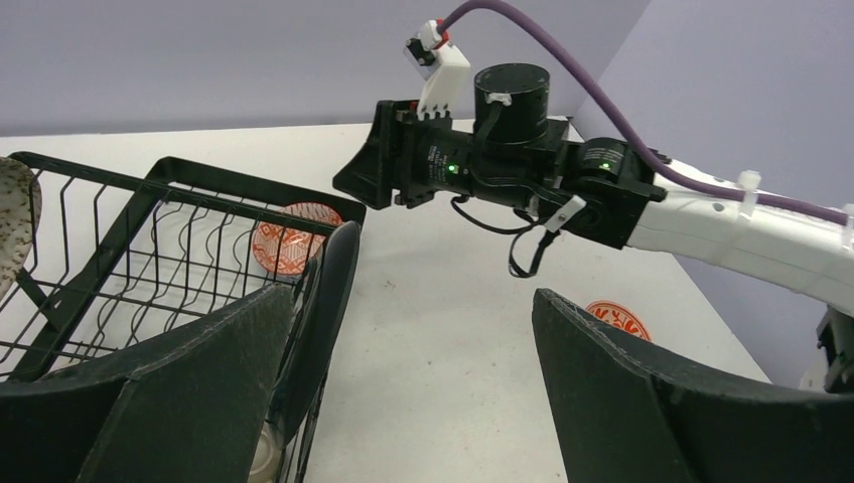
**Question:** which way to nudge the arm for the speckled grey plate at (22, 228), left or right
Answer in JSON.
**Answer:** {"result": "left"}

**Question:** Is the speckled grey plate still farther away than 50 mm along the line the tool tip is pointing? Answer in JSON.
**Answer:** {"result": true}

